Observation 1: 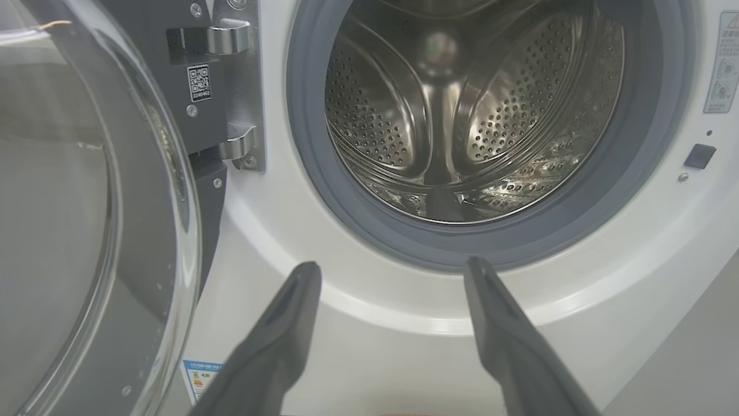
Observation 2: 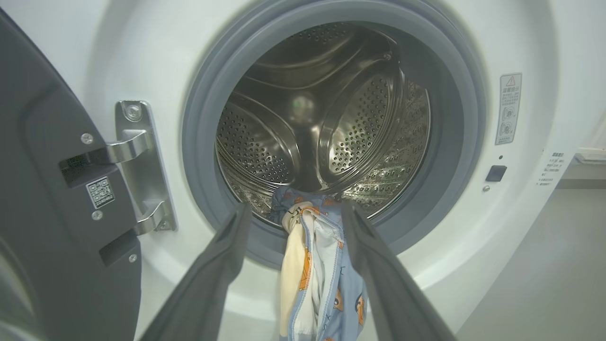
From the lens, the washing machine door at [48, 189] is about 5.3 inches away.
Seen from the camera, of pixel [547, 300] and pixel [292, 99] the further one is pixel [547, 300].
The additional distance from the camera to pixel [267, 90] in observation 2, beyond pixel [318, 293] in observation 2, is 9.4 inches.
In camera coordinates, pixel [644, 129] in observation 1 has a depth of 12.0 inches.
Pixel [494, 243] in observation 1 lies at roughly 15.2 inches from the camera.
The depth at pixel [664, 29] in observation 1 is 10.0 inches.
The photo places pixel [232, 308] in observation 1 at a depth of 16.1 inches.
